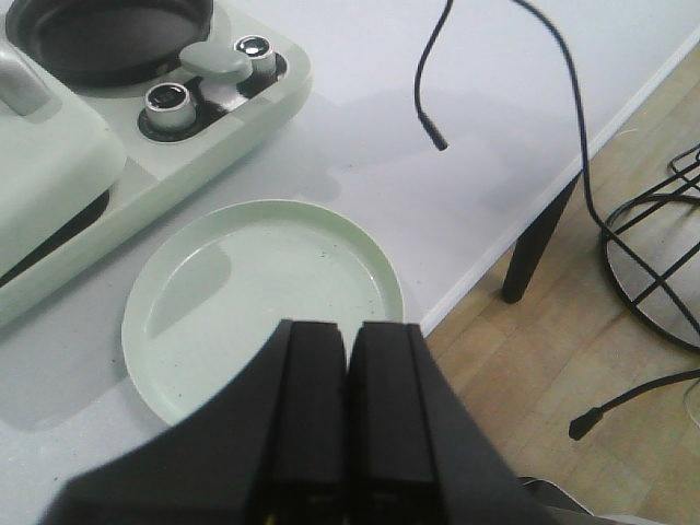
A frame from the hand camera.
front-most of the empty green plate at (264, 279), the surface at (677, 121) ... empty green plate at (264, 279)
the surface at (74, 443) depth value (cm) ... 33
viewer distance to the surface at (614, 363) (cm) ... 126
